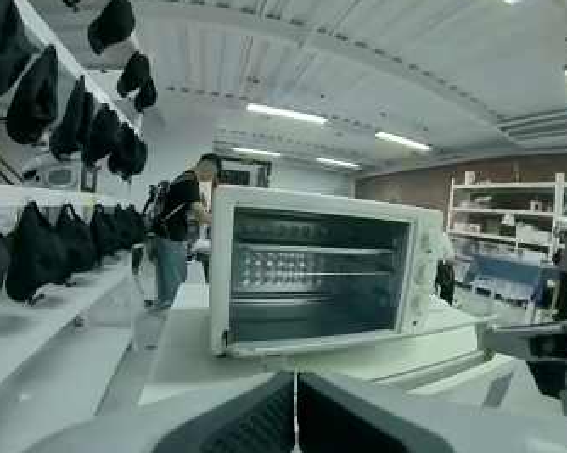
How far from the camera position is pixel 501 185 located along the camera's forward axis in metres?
3.37

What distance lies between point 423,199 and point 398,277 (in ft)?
16.70

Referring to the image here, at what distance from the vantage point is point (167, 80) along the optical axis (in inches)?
136.21

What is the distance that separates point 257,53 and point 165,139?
7.875 feet

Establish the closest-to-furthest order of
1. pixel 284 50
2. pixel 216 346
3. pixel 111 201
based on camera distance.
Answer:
pixel 216 346 → pixel 111 201 → pixel 284 50

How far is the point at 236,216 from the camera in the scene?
380 mm

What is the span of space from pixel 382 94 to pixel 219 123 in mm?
2878

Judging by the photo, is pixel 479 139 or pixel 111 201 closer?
pixel 111 201

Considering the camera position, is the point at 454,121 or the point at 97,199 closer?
the point at 97,199

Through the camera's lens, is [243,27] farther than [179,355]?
Yes

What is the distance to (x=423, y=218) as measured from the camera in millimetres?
440

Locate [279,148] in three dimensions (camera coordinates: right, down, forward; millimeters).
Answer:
(-87, -1534, 4960)

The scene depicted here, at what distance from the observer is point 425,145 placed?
4.28 m

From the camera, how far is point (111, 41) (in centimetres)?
76.7

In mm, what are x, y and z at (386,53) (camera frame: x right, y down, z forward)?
(1121, -1960, 2490)

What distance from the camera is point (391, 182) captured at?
17.410 feet

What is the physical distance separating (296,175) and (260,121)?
1.35 m

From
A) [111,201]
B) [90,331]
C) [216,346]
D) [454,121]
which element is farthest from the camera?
[454,121]

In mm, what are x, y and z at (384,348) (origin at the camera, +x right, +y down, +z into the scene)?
(190, 228, 429)

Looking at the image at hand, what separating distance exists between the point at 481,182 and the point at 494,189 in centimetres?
35.7

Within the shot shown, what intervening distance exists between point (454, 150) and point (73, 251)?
559.6 centimetres

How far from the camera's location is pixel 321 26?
222.6 cm

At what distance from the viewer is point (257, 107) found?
350.1 centimetres
